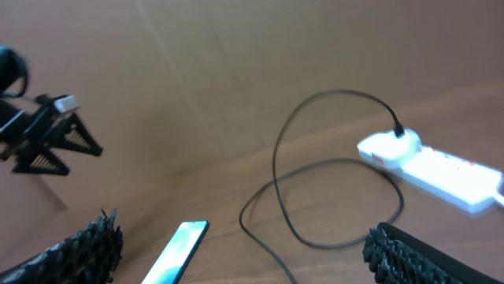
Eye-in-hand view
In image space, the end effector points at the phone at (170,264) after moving down.
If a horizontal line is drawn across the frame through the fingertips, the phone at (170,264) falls below it.
